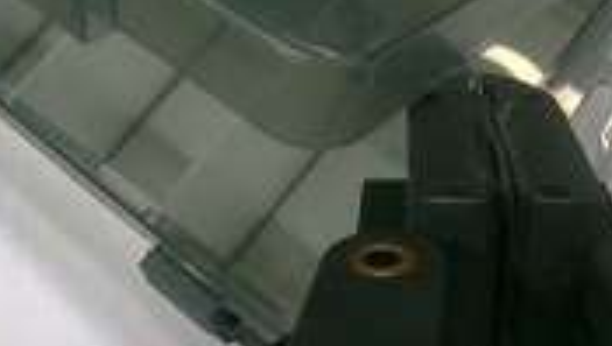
**Between the point at (33, 106) and the point at (375, 298), what's closest to the camera?**
the point at (375, 298)

**Give the 3D distance separating the point at (438, 131) and the point at (375, 298). (Unit: mm) A rough figure will do.**
approximately 32 millimeters

**Tell me the distance from the viewpoint to the point at (438, 131). (Unit: mm) A rough figure will do.**
approximately 94 millimeters

**Is the point at (43, 64) nearer the camera than the point at (421, 152), or is it the reverse?**
the point at (421, 152)

**From this vantage point, how far off is the point at (173, 284), in mm? A rough figure will do.**
approximately 161 millimeters

**Distance of the point at (211, 330) from the lens, in mm? A rough figure will do.**
approximately 165 millimeters

